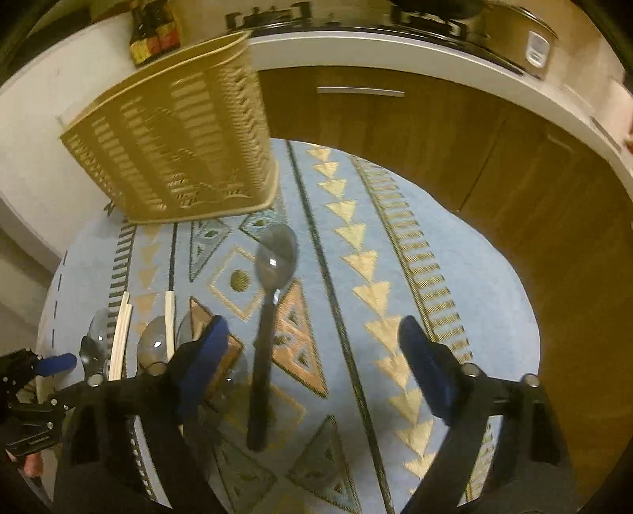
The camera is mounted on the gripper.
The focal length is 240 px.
1. What is the distance between the tan slotted basket at pixel column 178, row 150 and the spot at column 394, row 443, measured point to point? Reply in plain English.
The direct distance between the tan slotted basket at pixel column 178, row 150 and the spot at column 394, row 443 works out to 26.0 centimetres.
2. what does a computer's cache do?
It keeps recently or often used data close at hand so it can be read faster.
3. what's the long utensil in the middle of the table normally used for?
scooping, stirring or eating food
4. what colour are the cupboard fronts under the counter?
They're a brown wood colour.
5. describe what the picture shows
A gripper camera view of a patterned cloth-covered table with a plastic basket, spoons and chopstick-like sticks on it, in a kitchen with a curved counter behind.
